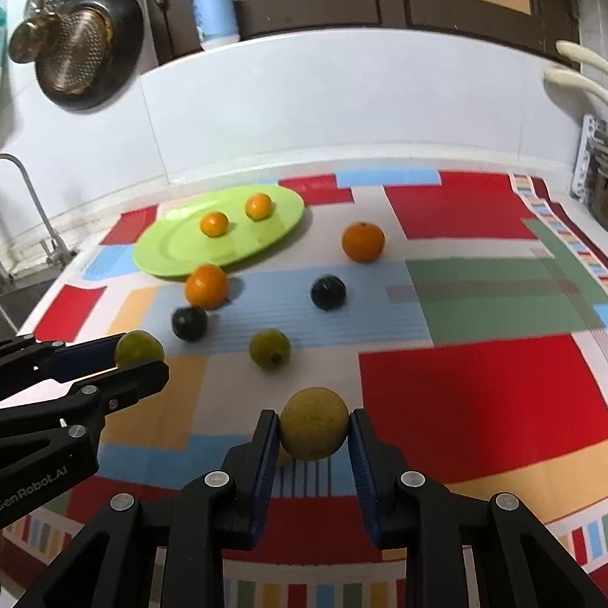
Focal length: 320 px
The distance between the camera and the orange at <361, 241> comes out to 0.281 m.
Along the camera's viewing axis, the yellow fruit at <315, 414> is 0.107 m out.
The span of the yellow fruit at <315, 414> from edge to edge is 0.024 m.
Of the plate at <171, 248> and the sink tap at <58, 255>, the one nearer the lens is the plate.
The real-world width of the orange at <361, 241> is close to 0.039 m.
